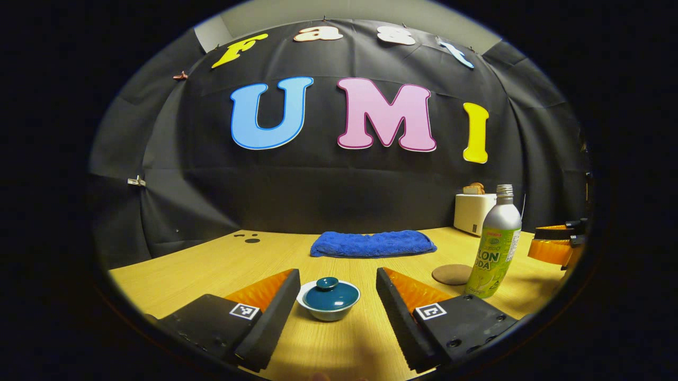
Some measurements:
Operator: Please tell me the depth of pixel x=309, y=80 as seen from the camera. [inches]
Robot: 19.3 inches.
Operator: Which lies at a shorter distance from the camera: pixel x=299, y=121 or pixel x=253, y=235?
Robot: Pixel x=299, y=121.
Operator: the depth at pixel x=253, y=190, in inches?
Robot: 22.5 inches.
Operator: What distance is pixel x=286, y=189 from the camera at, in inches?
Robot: 22.4 inches.
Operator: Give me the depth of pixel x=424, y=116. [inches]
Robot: 19.4 inches.
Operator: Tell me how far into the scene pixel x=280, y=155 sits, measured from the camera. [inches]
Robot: 21.3 inches.
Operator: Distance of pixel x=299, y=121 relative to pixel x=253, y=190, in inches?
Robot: 12.8 inches.
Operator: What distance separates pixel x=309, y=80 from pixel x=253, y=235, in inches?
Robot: 28.2 inches.
